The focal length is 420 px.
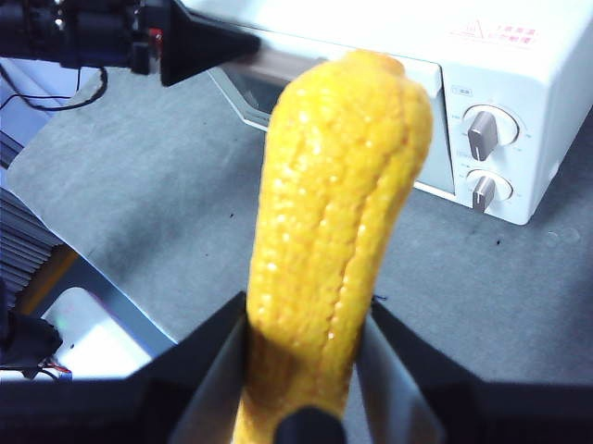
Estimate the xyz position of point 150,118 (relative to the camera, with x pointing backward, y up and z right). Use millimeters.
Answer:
(-695, 169, -254)

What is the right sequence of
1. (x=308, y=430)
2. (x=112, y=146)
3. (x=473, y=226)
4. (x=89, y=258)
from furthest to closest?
(x=112, y=146) > (x=89, y=258) > (x=473, y=226) > (x=308, y=430)

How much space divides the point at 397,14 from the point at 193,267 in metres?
0.360

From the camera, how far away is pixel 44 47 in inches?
12.18

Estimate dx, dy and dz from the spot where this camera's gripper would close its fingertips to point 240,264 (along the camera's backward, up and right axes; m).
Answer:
(-0.357, -0.025, -0.075)

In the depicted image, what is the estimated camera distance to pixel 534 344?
1.150 feet

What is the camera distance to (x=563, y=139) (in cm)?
33.8

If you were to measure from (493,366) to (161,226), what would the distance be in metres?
0.425

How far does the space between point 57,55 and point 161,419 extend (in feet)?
1.102

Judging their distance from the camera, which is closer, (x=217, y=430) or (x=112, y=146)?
(x=217, y=430)

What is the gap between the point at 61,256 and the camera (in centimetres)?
182.9

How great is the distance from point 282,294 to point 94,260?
0.555 m

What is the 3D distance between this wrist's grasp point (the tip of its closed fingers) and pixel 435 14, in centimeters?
23.1

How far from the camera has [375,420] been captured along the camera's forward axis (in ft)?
0.342

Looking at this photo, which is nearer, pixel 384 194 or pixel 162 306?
pixel 384 194

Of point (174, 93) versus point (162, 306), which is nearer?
point (162, 306)

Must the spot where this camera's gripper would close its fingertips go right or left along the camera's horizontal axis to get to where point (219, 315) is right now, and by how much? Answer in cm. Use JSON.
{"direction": "left", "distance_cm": 2.2}

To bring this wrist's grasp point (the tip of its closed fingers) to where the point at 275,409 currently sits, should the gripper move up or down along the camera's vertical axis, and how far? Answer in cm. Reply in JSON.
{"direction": "down", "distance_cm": 2.3}

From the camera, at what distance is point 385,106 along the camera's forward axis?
88mm

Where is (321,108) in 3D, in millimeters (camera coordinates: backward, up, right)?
(-88, 24, 4)

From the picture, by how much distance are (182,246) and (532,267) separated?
392 mm

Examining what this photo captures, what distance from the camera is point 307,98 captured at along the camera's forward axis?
0.090 m

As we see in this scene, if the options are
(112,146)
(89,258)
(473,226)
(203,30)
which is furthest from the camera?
(112,146)

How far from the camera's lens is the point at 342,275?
9.7cm

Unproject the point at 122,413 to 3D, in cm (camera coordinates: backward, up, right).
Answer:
(-5.3, -2.5, -2.3)

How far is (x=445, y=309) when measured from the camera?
38.8 centimetres

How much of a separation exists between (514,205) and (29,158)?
0.799 meters
